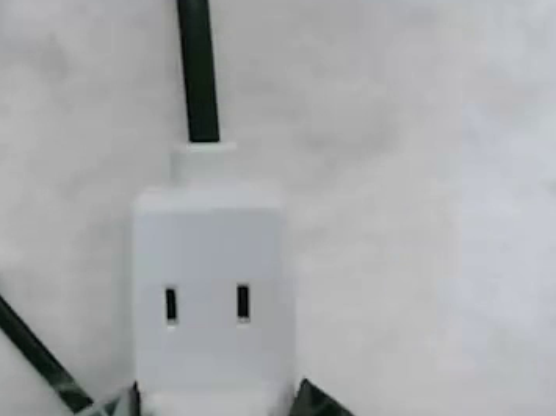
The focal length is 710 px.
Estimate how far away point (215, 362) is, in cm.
11.9
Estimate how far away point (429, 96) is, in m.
0.132
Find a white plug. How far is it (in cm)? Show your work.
Location: (212, 290)
Edge pixels: (135, 333), (293, 327)
Apparent size = sqrt((293 - 135)**2 + (333 - 327)**2) = 158 px
True size ~ 2.7 cm
Depth = focal length * true size / apparent size = 710 * 2.7 / 158 = 12.1 cm
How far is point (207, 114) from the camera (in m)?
0.133
